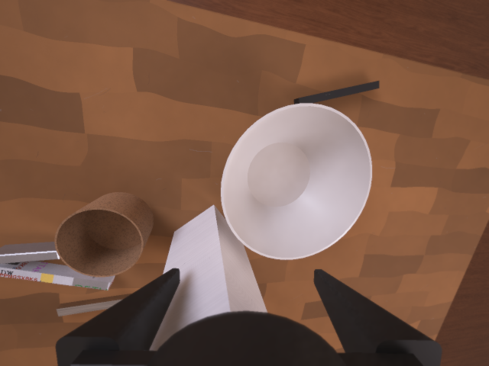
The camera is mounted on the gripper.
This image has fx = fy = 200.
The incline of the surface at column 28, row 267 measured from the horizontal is 88 deg.
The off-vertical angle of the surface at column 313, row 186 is 39 deg.
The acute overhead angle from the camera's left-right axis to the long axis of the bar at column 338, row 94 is 12 deg.
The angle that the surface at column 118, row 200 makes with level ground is 88 deg.
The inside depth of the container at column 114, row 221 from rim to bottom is 39 mm.
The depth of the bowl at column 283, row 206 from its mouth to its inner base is 55 mm.
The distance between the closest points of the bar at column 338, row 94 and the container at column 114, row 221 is 195 mm.
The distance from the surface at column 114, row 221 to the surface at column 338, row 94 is 275 mm.
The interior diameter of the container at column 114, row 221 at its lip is 65 mm.
